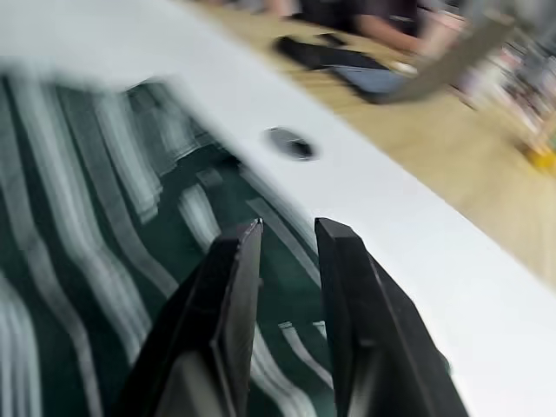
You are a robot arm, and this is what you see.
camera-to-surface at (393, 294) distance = 6 centimeters
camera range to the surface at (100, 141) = 19 centimeters
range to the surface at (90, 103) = 21 centimeters
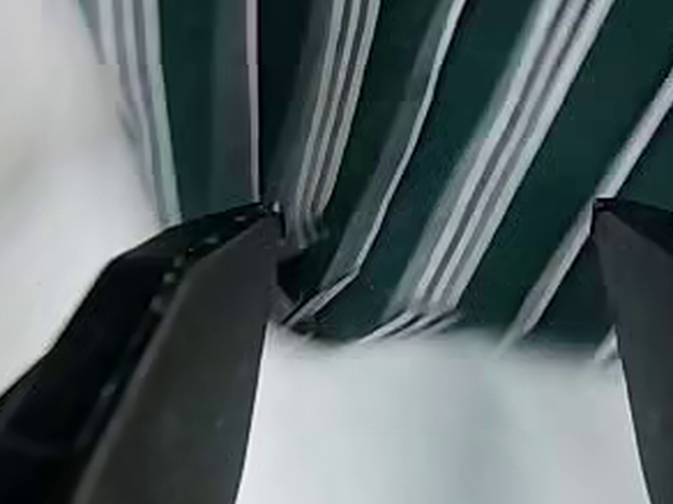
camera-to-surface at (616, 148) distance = 14 centimeters
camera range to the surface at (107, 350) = 7 centimeters
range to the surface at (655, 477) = 8 centimeters
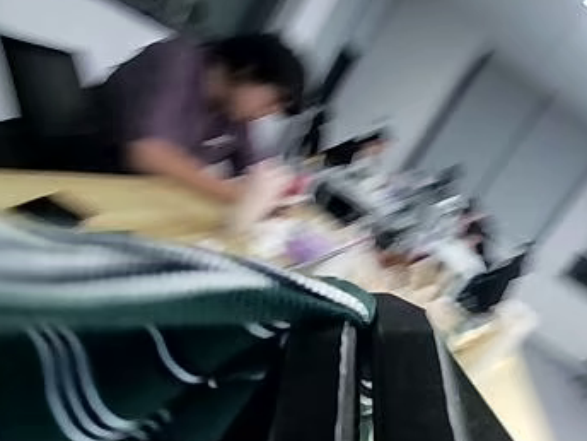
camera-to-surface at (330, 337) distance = 8 centimeters
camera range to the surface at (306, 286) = 9 centimeters
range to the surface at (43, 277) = 10 centimeters
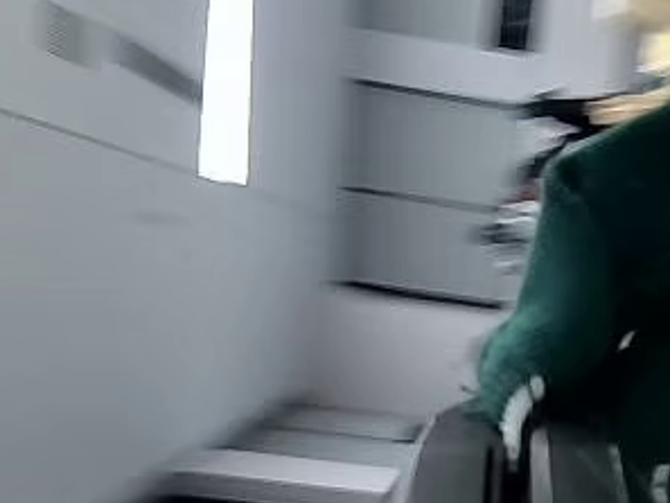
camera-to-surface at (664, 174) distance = 9 centimeters
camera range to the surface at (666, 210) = 9 centimeters
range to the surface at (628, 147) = 9 centimeters
